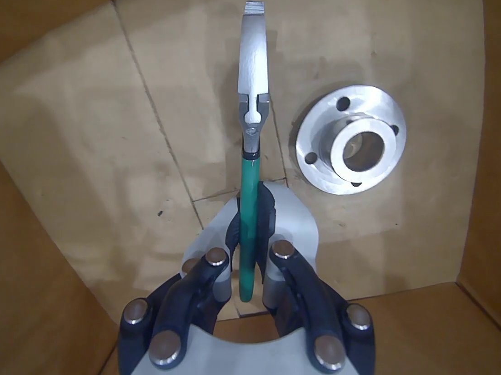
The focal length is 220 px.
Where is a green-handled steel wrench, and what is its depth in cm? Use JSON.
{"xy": [253, 67], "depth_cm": 8.4}
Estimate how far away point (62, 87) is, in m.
0.112
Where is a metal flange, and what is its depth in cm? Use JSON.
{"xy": [330, 150], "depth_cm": 9.7}
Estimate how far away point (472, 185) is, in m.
0.122
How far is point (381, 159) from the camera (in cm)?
9.7
